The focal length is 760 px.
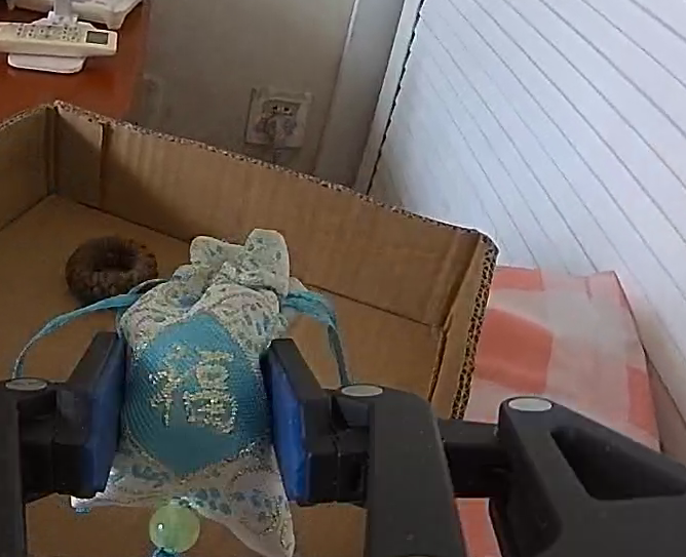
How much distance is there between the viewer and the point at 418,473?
0.268 ft

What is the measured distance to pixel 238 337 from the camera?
0.14 metres

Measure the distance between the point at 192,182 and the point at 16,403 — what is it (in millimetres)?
315

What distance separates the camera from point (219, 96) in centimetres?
103.4

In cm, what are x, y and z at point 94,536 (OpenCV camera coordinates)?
(-8.7, 9.7, 26.0)

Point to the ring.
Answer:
(110, 269)

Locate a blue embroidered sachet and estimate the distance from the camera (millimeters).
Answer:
(202,386), 129 millimeters

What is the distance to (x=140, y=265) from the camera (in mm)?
375

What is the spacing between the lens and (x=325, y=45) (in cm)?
100.8

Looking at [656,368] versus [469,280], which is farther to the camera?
[656,368]

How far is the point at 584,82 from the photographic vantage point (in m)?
0.56

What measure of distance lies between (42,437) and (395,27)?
0.96 metres

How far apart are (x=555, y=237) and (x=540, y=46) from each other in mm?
166

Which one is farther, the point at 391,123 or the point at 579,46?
the point at 391,123

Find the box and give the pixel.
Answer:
[468,306]

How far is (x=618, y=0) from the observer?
0.51 metres

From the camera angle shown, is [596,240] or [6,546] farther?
[596,240]

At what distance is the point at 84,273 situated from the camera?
0.36m

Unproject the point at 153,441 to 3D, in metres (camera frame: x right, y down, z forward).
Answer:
(-0.031, 0.028, 0.126)

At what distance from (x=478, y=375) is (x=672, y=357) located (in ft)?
0.46
